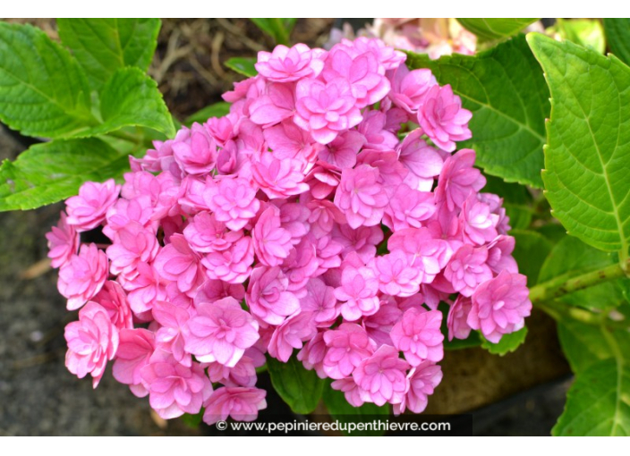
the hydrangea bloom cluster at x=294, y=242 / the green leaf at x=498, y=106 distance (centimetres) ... 14.1
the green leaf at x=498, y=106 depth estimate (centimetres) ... 48.8
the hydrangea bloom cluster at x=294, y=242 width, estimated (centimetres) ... 17.0
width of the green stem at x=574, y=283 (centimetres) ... 0.6
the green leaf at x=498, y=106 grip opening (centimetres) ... 6.7
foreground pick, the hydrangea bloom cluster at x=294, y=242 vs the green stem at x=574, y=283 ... hydrangea bloom cluster
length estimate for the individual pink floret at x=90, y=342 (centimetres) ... 3.3
